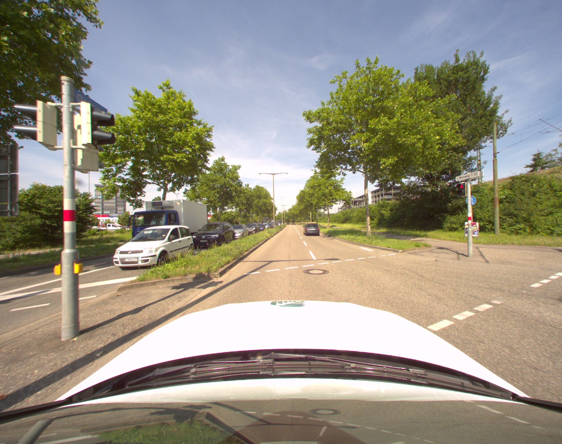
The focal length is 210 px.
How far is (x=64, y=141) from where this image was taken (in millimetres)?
2879

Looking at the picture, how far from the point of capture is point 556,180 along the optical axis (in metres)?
17.7

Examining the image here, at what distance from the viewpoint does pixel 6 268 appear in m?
7.74

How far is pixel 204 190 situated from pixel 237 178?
7.05 m

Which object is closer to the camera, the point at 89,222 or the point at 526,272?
the point at 526,272

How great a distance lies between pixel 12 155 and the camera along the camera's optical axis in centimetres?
878

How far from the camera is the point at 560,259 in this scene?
24.3 feet

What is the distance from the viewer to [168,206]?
1439 cm

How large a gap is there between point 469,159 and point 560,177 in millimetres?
6750

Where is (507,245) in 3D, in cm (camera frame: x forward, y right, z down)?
(1063, 1125, 123)

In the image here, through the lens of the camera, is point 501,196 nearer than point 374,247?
No

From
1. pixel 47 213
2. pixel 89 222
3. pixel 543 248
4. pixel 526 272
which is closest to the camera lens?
pixel 526 272

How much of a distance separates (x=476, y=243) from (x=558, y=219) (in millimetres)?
6548

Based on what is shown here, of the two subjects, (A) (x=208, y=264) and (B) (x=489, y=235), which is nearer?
(A) (x=208, y=264)

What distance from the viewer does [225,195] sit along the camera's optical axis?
36.3m

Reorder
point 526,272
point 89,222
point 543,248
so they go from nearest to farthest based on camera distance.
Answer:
point 526,272
point 543,248
point 89,222

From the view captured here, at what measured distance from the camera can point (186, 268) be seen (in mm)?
5649

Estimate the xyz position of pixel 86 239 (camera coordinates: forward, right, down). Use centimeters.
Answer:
(1954, -1847, 169)

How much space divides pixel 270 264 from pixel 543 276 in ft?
24.8

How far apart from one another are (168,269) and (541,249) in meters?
14.5

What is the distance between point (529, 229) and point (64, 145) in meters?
22.5

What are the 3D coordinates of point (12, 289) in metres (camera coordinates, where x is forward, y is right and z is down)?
(5.23, -6.78, 1.68)

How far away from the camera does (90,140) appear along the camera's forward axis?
2829mm
